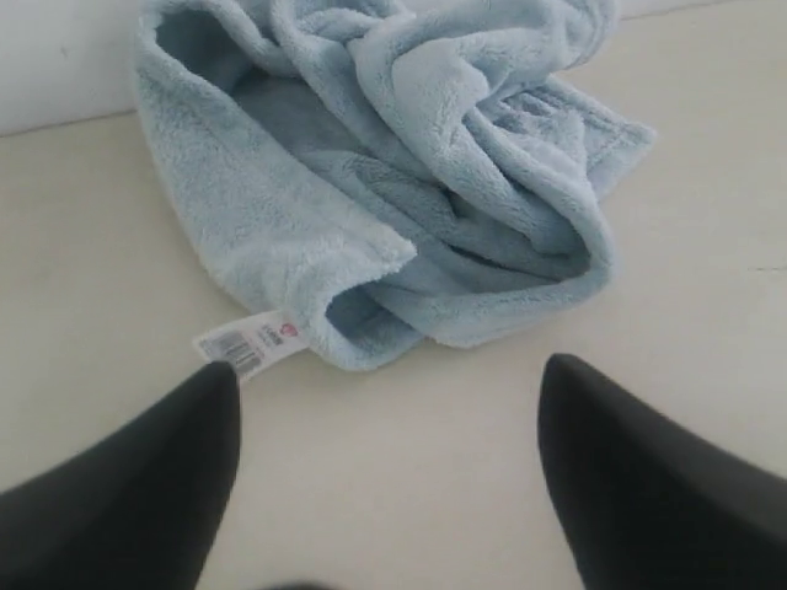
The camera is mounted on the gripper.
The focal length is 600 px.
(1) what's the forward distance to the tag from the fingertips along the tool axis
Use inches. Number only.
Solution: 6
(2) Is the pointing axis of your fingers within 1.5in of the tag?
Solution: no
